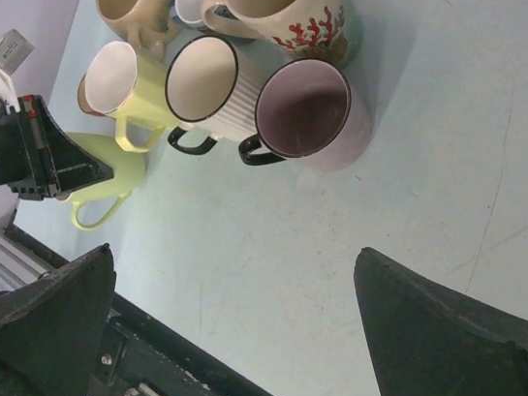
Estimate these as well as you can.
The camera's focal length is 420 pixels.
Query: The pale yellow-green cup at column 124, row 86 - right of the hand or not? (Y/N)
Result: N.
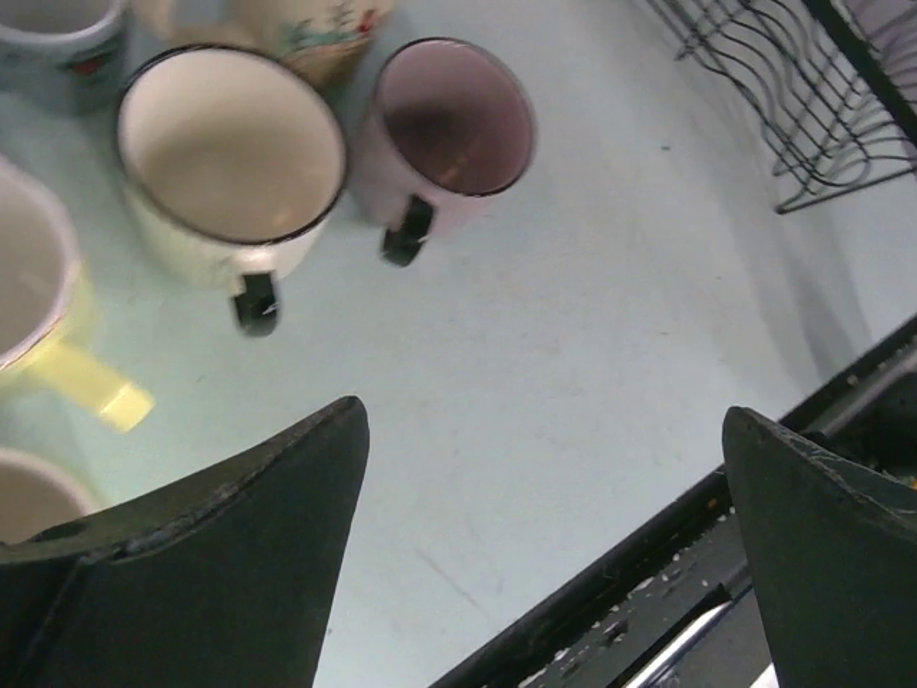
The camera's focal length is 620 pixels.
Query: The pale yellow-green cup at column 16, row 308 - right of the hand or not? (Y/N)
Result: N.
